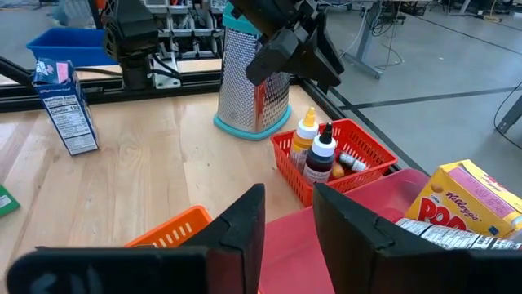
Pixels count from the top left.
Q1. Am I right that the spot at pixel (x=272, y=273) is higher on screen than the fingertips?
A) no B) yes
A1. A

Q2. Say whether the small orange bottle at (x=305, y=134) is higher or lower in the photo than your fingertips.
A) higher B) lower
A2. A

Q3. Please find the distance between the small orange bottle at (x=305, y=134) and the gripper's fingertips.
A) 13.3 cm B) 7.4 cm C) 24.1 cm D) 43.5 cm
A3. C

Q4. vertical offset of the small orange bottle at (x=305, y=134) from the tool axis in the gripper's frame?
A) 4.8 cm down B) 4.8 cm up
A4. A

